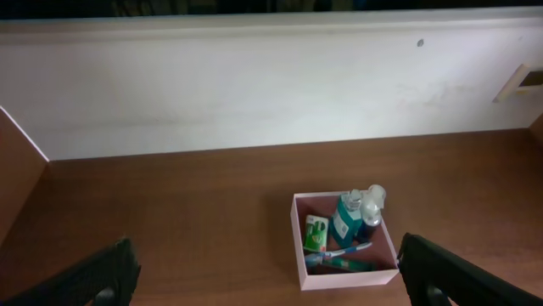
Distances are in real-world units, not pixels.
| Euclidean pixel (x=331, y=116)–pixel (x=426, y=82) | 286 millimeters |
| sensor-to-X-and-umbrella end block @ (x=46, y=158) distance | no X-and-umbrella end block in view |
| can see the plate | no |
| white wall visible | yes |
